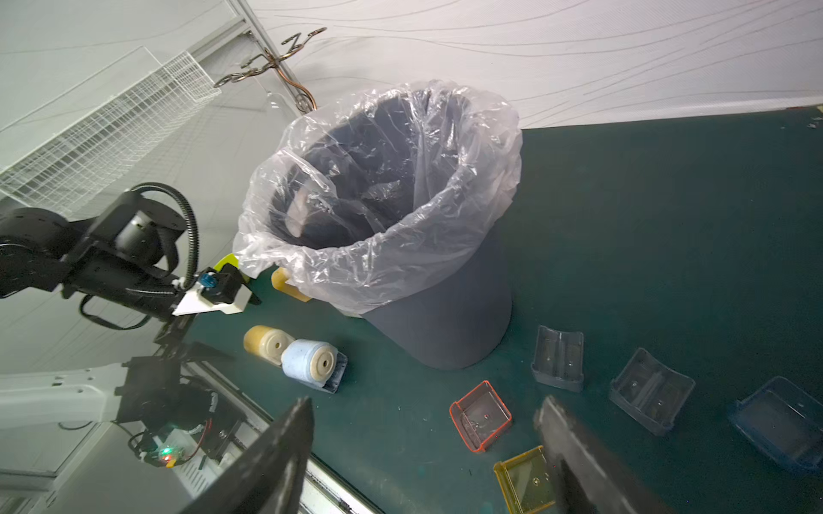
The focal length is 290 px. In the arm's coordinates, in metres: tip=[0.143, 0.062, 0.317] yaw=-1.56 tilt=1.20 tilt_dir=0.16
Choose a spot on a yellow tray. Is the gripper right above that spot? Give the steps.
Yellow tray: pixel (523, 485)
Spot straight below the gripper: (527, 487)
Gap right in the picture ~ -0.004 m
Gap up in the picture ~ 0.001 m
Picture right, in the arm's axes = (cos(yaw), sin(yaw)) = (cos(-1.56), sin(-1.56)) = (0.011, -1.000)
Picture up, in the arm's axes = (-sin(yaw), cos(yaw)) = (1.000, 0.011)
Move = gap right * picture right + gap up * picture up = -0.004 * (0.011, -1.000) + 0.001 * (1.000, 0.011) = (0.001, 0.004) m
New position = tip + move = (0.143, 0.062) + (0.001, 0.004) = (0.144, 0.066) m
Length of the move = sqrt(0.001**2 + 0.004**2) = 0.004 m
Lined up (within 0.02 m)? 0.004 < 0.02, so yes
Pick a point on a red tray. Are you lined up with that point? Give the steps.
Red tray: pixel (480, 416)
Spot straight below the gripper: (527, 487)
Gap right in the picture ~ -0.043 m
Gap up in the picture ~ 0.069 m
Picture right, in the arm's axes = (cos(yaw), sin(yaw)) = (cos(-1.56), sin(-1.56)) = (0.011, -1.000)
Picture up, in the arm's axes = (-sin(yaw), cos(yaw)) = (1.000, 0.011)
Move = gap right * picture right + gap up * picture up = -0.043 * (0.011, -1.000) + 0.069 * (1.000, 0.011) = (0.069, 0.044) m
New position = tip + move = (0.143, 0.062) + (0.069, 0.044) = (0.212, 0.106) m
Length of the move = sqrt(0.069**2 + 0.044**2) = 0.082 m
Lined up (within 0.02 m)? 0.082 >= 0.02, so no
